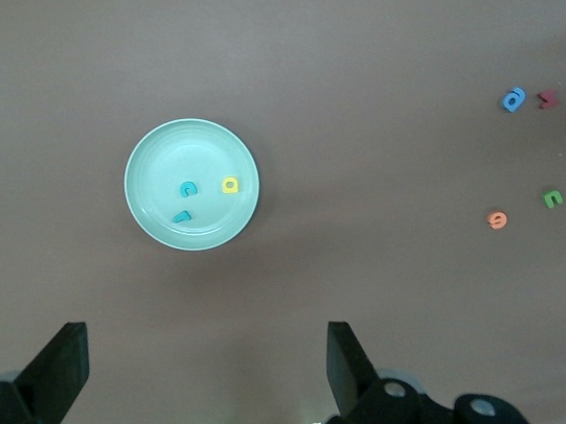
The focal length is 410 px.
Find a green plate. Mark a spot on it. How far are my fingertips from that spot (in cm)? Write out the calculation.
Where the fingertips would meet: at (209, 330), depth ≈ 16.4 cm
Green plate: at (190, 175), depth ≈ 61.3 cm
Forward = object depth - fingertip depth = 61.3 - 16.4 = 44.9 cm
Right of the fingertips ≈ -5.5 cm
Down from the fingertips ≈ -6.5 cm
Distance = √(forward² + right² + down²) = √(44.9² + (-5.5)² + (-6.5)²) = 45.7 cm
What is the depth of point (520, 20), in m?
0.579
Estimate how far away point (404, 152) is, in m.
0.611
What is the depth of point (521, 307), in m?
0.651
